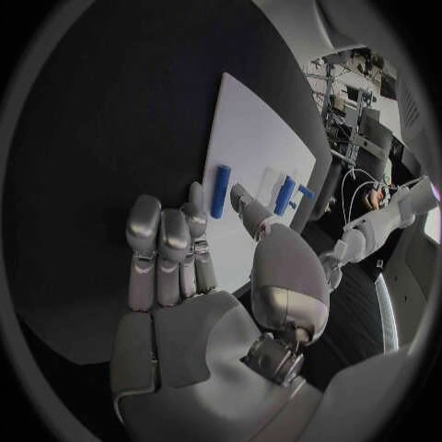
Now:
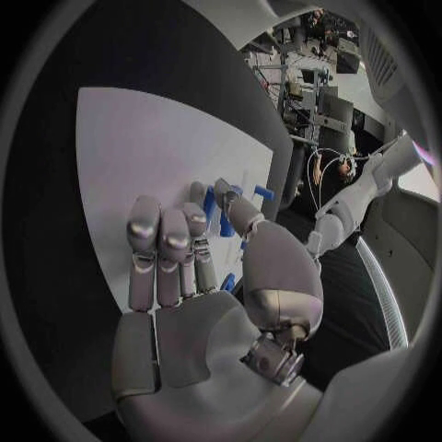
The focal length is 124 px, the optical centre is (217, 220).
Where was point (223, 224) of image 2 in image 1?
[278, 203]
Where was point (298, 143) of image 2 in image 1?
[336, 158]
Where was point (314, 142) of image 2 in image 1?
[352, 161]
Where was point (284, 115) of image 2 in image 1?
[326, 127]
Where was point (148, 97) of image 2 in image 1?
[257, 98]
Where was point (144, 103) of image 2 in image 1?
[255, 101]
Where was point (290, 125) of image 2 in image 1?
[331, 139]
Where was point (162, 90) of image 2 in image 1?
[263, 96]
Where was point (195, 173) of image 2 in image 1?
[269, 159]
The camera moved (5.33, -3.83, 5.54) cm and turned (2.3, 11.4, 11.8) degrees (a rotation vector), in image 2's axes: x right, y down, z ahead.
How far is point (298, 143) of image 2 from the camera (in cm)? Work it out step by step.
Same point in image 1: (336, 158)
Lens distortion: too large to triangulate
Estimated depth ~ 108.0 cm
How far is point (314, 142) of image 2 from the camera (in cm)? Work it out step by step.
Same point in image 1: (352, 161)
Lens distortion: too large to triangulate
Estimated depth ~ 86.2 cm
